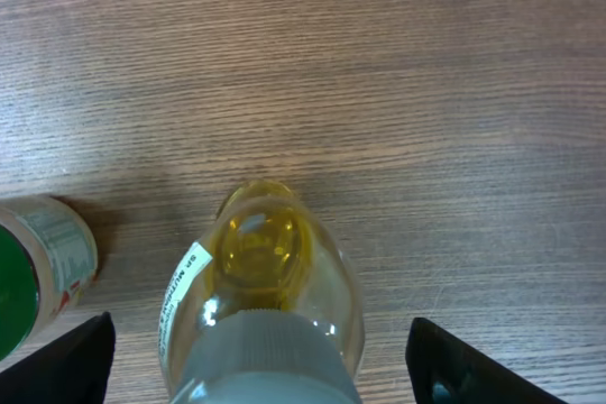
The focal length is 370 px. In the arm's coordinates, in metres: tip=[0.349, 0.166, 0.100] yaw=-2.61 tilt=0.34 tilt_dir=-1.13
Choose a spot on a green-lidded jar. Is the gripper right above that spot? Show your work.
Green-lidded jar: pixel (18, 240)
Spot straight below the gripper: (254, 244)
Gap right in the picture: about -0.094 m
Gap up in the picture: about 0.014 m
Picture right, in the arm's axes = (cos(yaw), sin(yaw)) = (cos(-2.61), sin(-2.61)) = (-0.862, -0.507)
Picture up, in the arm's axes = (-sin(yaw), cos(yaw)) = (0.507, -0.862)
Move = gap right * picture right + gap up * picture up = -0.094 * (-0.862, -0.507) + 0.014 * (0.507, -0.862) = (0.088, 0.036) m
Goal = tip + move = (0.349, 0.166) + (0.088, 0.036) = (0.437, 0.202) m
Length of the move = sqrt(0.088^2 + 0.036^2) = 0.095 m
Lined up (within 0.02 m)? 0.095 >= 0.02, so no
